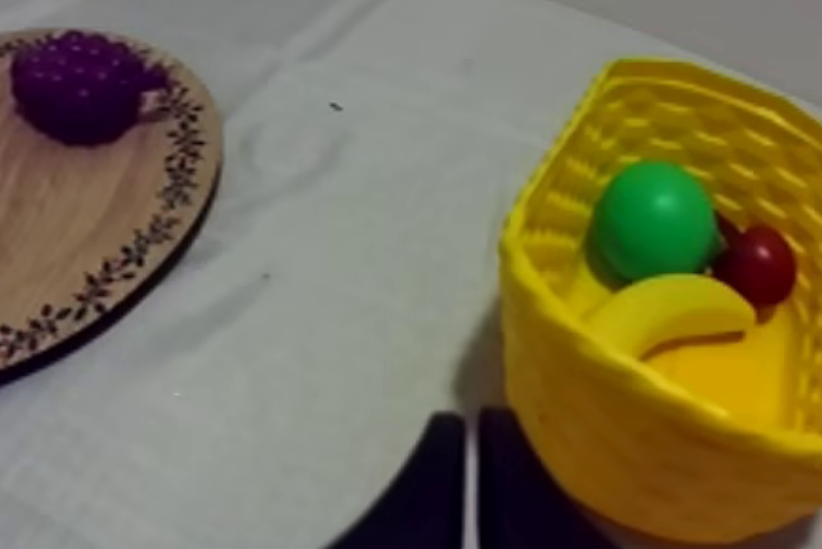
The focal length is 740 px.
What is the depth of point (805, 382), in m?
0.350
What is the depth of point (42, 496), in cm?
23.6
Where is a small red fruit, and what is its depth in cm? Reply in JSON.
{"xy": [758, 265], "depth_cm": 37.1}
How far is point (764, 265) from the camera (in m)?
0.370
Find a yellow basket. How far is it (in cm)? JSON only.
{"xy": [735, 460], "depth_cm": 21.3}
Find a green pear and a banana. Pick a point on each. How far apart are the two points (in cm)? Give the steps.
Green pear: pixel (655, 221), depth ≈ 35.2 cm
Banana: pixel (669, 314), depth ≈ 34.2 cm
Gap in the image plane ≈ 4.5 cm
Depth gap = 35.2 - 34.2 = 1.0 cm
Distance = √(gap in the image plane² + depth gap²) = √(4.5² + 1.0²) = 4.6 cm
